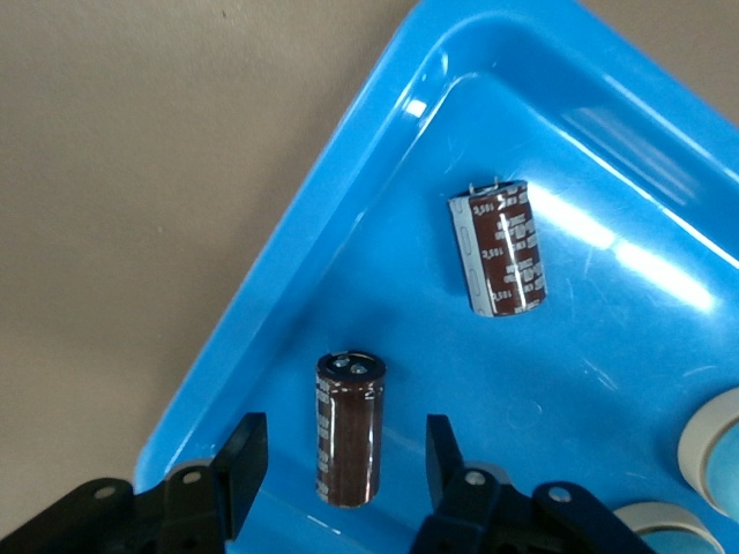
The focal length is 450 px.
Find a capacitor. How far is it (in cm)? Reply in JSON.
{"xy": [346, 428], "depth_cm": 17.4}
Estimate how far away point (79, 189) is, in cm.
18.9
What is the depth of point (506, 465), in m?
0.21
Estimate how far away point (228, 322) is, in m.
0.17
